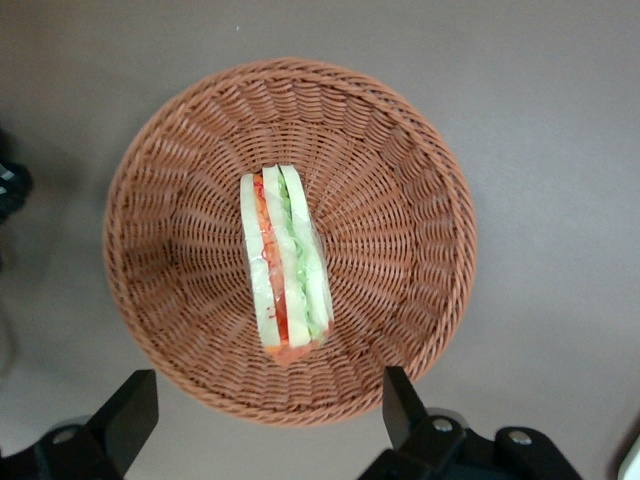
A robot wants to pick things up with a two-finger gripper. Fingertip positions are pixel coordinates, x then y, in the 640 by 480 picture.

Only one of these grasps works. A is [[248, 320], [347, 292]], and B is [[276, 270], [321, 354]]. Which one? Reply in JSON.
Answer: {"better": "A", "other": "slips"}

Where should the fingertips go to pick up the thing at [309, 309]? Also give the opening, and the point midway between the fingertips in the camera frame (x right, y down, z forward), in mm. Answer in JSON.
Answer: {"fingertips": [[239, 314], [350, 279]], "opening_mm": 80, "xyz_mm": [-19, 35, 262]}

